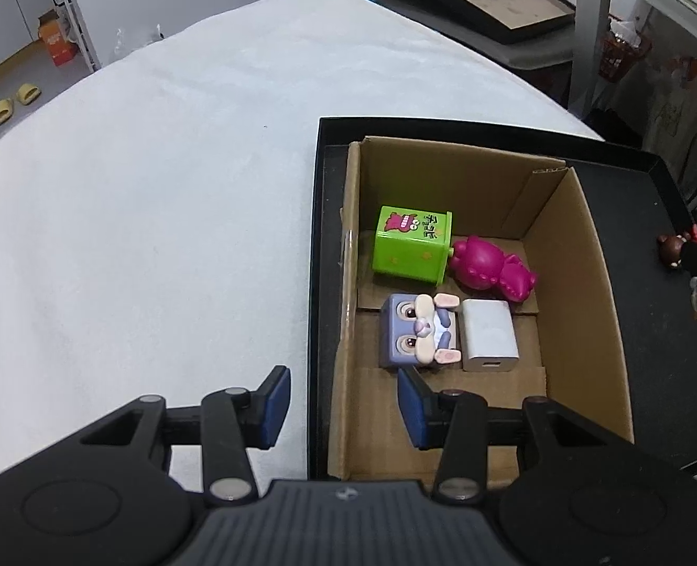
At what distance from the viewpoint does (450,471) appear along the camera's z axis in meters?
0.07

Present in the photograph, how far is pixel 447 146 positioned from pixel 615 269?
0.715 ft

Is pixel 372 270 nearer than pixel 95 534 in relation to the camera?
No

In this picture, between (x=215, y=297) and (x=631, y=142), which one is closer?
(x=215, y=297)

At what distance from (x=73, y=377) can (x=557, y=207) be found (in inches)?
15.37

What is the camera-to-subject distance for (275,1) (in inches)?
21.69

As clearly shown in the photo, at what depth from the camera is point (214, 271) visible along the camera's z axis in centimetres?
29.6

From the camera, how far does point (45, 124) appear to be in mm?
411

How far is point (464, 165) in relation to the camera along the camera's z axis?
24.0 centimetres

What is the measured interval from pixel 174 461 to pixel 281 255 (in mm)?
176

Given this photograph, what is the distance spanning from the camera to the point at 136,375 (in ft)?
0.83

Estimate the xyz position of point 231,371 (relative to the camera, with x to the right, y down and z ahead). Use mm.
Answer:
(-81, 61, 258)

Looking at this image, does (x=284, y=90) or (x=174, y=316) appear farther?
(x=284, y=90)

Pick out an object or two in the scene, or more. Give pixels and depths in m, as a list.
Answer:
- white charger [489, 336]: 0.243 m
- magenta toy [491, 271]: 0.254 m
- white cloth-covered table [140, 195]: 0.337 m
- cardboard box [607, 310]: 0.191 m
- green cube [410, 250]: 0.248 m
- purple bunny cube [415, 334]: 0.229 m

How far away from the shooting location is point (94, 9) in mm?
907

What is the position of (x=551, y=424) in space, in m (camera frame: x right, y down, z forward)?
(0.051, 0.035, 0.083)

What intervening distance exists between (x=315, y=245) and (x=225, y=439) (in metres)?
0.22

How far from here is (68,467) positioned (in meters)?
0.05
